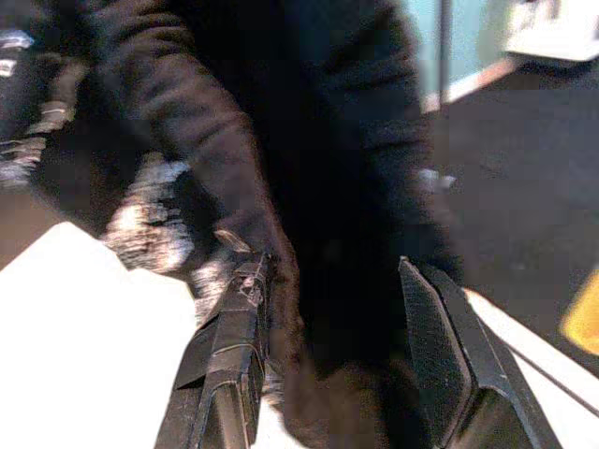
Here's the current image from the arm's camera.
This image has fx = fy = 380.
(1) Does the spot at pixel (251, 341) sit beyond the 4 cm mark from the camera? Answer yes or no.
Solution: yes
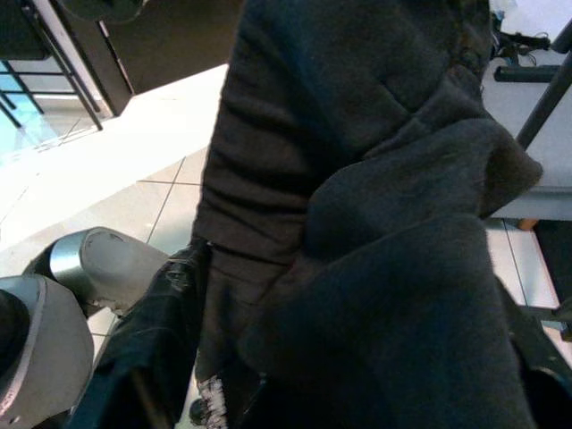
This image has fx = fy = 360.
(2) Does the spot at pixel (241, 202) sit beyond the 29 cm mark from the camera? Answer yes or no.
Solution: no
